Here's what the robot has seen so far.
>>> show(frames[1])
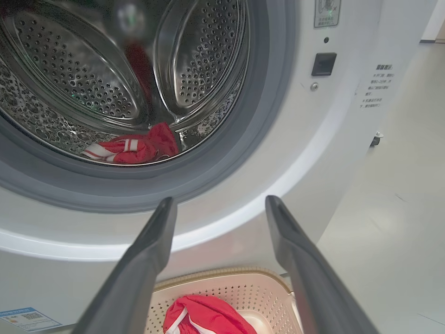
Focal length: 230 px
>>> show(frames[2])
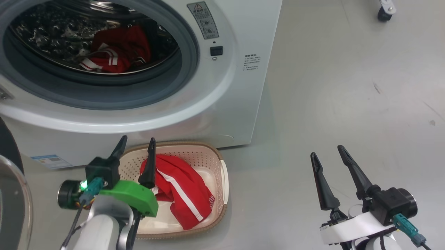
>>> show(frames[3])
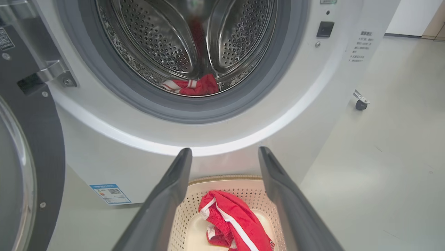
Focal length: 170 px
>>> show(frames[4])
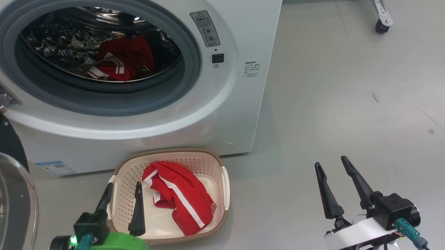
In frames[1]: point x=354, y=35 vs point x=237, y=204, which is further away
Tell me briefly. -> Point x=237, y=204 is the farther one.
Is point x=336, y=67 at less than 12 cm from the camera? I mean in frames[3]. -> no
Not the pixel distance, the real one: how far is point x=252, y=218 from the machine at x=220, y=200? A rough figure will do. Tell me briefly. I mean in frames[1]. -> My estimate is 5 cm.
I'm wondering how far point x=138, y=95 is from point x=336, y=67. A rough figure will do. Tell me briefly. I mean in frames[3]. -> approx 33 cm
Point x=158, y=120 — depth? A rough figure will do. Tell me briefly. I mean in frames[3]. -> Roughly 32 cm from the viewpoint.
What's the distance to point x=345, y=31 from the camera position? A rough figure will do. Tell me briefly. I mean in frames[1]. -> 20 cm, roughly.
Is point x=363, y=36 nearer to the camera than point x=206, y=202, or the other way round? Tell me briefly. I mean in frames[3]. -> point x=363, y=36
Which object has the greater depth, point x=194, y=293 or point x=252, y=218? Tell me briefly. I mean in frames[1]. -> Point x=194, y=293 is further.
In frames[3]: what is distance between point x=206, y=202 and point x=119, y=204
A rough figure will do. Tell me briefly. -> Straight line: 23 cm.
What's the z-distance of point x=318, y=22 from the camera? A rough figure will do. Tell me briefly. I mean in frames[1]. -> Somewhere near 19 cm.
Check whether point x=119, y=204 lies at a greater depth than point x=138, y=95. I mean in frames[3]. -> yes
